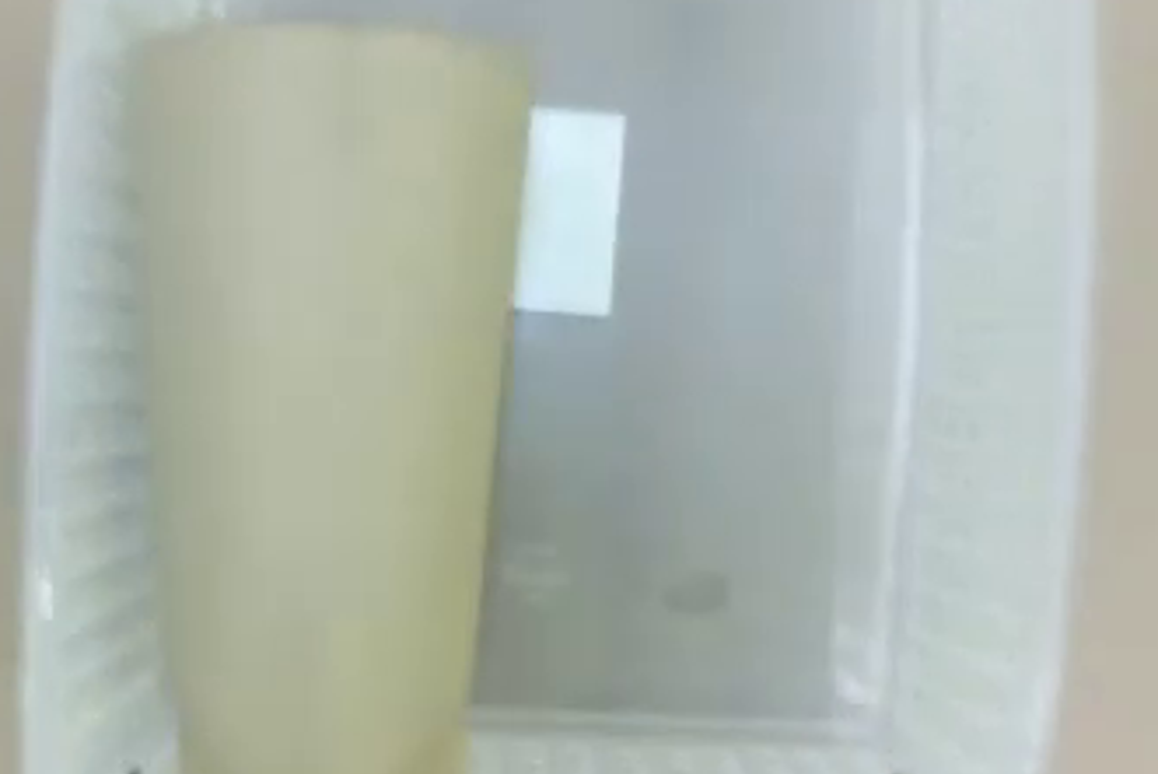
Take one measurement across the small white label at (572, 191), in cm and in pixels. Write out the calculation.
True span ≈ 5.2 cm
Opposite edges: (563, 312), (579, 110)
Span in the image = √((579 − 563)² + (312 − 110)²) = 203 px
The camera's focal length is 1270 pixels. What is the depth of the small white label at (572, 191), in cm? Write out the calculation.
Depth = focal length × true span / span in the image = 1270 × 5.2 / 203 = 32.5 cm
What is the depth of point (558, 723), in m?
0.318
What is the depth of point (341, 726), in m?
0.248
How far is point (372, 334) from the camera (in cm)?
23.6
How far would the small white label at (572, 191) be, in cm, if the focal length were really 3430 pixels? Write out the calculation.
Depth = focal length × true span / span in the image = 3430 × 5.2 / 203 = 87.9 cm
